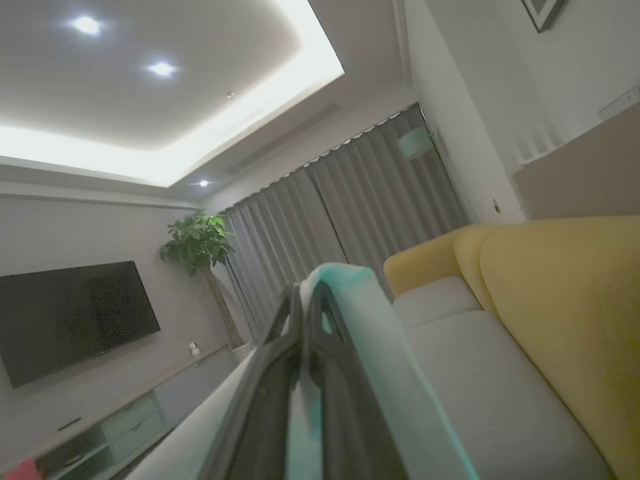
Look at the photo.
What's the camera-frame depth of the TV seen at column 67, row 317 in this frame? Somewhere near 2.31 meters.
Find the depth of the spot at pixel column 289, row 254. The depth is 4.28 meters.
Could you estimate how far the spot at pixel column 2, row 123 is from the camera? About 2.28 meters from the camera.
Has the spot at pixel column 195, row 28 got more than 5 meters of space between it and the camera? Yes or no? no
